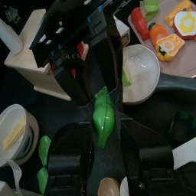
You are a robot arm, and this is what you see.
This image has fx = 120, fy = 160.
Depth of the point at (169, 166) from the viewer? Around 6.8 centimeters.
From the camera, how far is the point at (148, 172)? 6.9 centimeters from the camera.
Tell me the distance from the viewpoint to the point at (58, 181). 6.9 centimeters from the camera.
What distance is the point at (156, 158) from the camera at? Maybe 6.9 centimeters.
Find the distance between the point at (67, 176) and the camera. 7.0 centimeters from the camera.
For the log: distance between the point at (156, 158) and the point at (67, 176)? Estimated: 5.2 centimeters.
